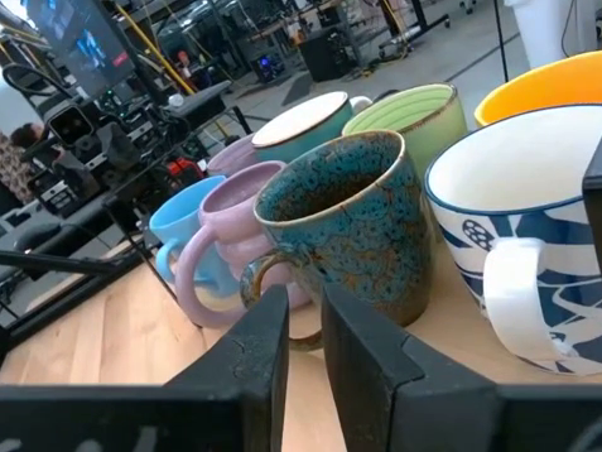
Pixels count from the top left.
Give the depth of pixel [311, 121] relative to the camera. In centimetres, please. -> It's 34.5 cm away.
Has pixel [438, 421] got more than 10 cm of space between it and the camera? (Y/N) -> N
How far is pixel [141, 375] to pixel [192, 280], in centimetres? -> About 21.2 cm.
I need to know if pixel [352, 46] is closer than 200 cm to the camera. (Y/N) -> N
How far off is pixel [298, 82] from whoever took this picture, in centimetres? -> Depth: 489.3 cm.
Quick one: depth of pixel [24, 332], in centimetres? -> About 67.3 cm from the camera.
